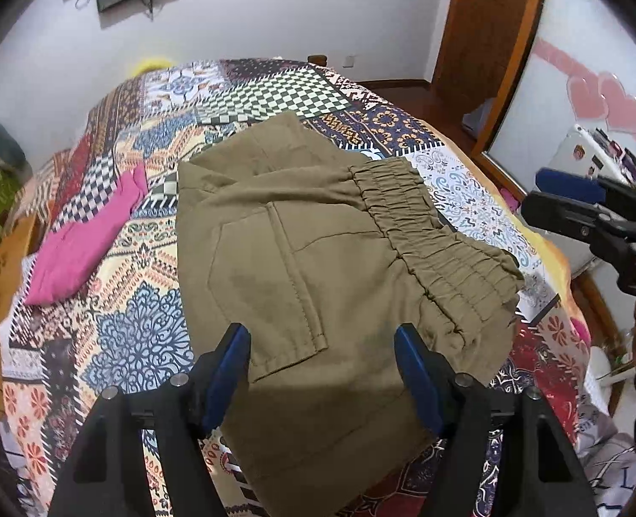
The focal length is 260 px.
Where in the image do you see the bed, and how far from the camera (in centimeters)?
[161, 260], 19.9 centimeters

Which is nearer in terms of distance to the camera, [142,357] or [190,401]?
[190,401]

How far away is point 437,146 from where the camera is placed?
0.331 metres

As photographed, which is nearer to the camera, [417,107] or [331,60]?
[331,60]

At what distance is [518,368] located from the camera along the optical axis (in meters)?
0.128

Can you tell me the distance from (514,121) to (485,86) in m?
0.806

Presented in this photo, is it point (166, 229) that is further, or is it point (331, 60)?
point (331, 60)

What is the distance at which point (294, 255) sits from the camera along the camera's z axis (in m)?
0.142

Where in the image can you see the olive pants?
(322,251)

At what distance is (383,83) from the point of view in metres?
1.706

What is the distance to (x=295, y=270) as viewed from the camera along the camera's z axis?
0.444 feet

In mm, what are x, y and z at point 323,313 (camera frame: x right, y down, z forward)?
(2, 25, 119)

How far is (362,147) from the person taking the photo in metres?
0.335

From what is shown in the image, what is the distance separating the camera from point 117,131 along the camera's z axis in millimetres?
372

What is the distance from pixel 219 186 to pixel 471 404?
9.57 inches

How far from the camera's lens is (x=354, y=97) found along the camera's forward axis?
41.2 cm

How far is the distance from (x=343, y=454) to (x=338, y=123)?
417 mm

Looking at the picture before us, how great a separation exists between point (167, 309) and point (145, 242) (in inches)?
3.44

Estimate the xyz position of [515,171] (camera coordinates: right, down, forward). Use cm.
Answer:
(102.3, -45.6, 100.4)

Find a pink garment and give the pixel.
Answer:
(84, 239)
